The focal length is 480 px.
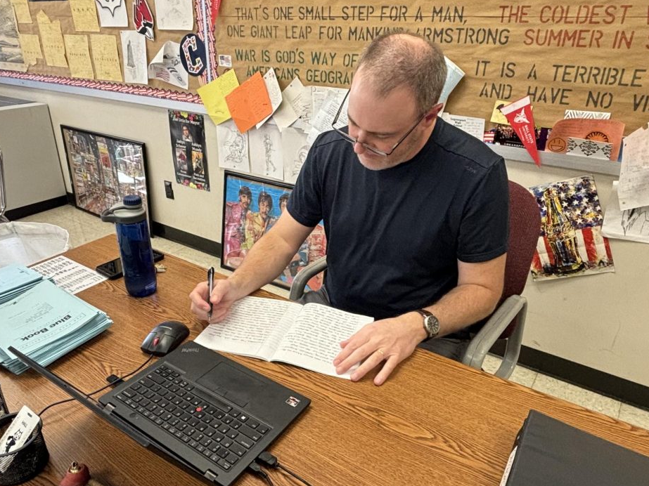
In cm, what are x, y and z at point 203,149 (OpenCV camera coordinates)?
(-67, -51, 261)

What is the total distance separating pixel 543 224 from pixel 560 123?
14.5 inches

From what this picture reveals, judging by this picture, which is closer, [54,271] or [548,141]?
[54,271]

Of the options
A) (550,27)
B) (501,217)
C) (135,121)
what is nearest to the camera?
(501,217)

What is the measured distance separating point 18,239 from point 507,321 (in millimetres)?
1924

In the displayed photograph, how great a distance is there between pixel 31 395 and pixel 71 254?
554 mm

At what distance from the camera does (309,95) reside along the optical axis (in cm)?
212

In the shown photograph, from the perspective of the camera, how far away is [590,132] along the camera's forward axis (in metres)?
1.60

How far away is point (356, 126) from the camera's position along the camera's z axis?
3.60 feet

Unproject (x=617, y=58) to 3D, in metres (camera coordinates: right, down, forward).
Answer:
(0.86, -0.55, 1.49)

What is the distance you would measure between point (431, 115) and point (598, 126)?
0.78 meters

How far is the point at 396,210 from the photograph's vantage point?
1.24 meters

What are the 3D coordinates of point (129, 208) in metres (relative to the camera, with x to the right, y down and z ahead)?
(-0.43, -0.08, 1.04)

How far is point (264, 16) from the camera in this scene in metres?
2.10

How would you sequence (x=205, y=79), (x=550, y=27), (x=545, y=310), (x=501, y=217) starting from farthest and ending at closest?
(x=205, y=79), (x=545, y=310), (x=550, y=27), (x=501, y=217)

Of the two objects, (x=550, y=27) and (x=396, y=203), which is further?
(x=550, y=27)

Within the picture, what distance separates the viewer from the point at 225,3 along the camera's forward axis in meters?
2.19

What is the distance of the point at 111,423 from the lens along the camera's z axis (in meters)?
0.61

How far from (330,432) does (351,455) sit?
5 cm

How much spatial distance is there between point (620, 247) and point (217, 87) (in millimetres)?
1850

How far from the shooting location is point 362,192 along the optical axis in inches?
50.6

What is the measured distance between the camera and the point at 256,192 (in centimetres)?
251

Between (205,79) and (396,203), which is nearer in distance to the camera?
(396,203)
